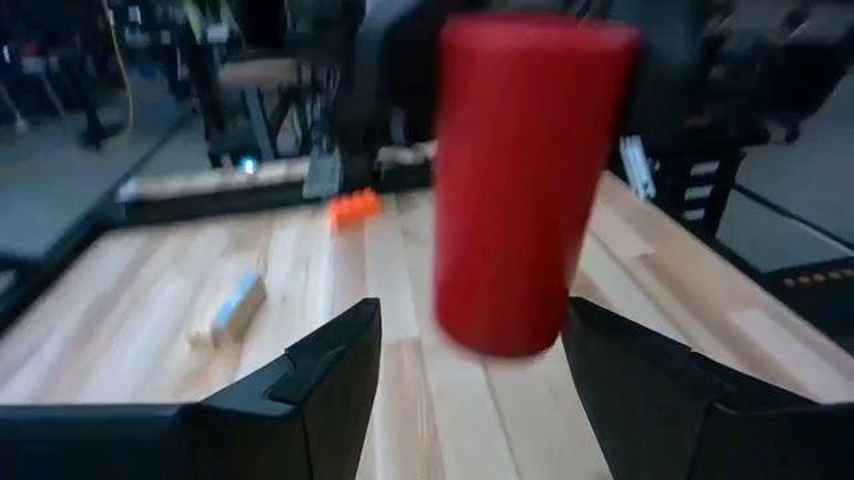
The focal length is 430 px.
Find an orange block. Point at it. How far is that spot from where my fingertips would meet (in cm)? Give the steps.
Where the fingertips would meet: at (471, 319), depth ≈ 11.0 cm
Orange block: at (356, 206), depth ≈ 57.1 cm
Forward = object depth - fingertip depth = 57.1 - 11.0 = 46.1 cm
Right of the fingertips ≈ -10.8 cm
Down from the fingertips ≈ -6.9 cm
Straight-line distance = √(forward² + right² + down²) = √(46.1² + (-10.8)² + (-6.9)²) = 47.8 cm
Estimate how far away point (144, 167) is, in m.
3.202
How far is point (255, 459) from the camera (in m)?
0.047
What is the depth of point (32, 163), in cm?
347.8
